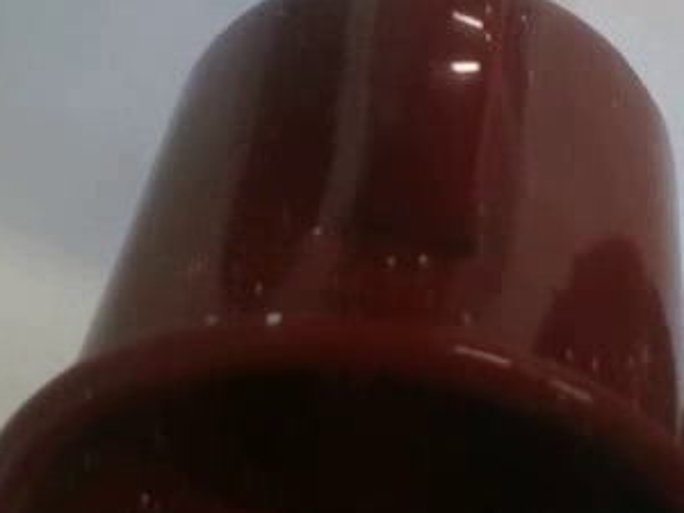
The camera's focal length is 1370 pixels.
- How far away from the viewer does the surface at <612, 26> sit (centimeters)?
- approx. 32.3 cm
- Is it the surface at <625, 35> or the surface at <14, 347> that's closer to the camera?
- the surface at <625, 35>
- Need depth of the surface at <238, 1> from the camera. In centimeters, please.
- approx. 33.0 cm
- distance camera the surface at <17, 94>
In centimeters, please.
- approx. 34.8 cm
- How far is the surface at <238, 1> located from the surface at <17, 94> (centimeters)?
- approx. 6.2 cm
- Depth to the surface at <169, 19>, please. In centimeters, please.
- approx. 33.5 cm
